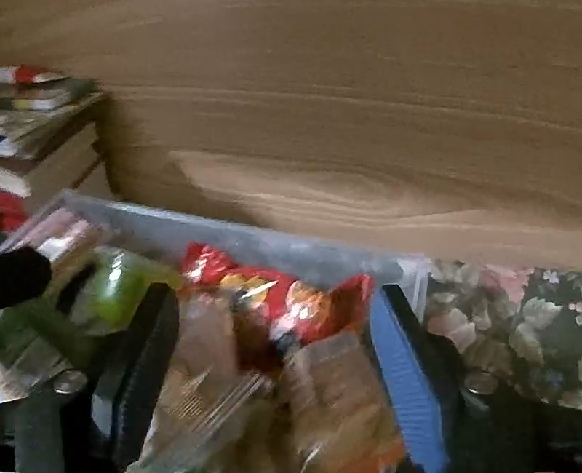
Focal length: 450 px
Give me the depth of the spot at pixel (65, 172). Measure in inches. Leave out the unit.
13.2
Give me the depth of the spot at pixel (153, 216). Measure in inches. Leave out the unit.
10.9
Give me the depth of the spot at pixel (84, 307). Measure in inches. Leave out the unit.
9.3
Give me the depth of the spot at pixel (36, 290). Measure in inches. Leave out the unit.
5.2
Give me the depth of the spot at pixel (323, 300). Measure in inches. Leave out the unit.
9.2
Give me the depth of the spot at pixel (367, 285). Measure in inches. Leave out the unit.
9.8
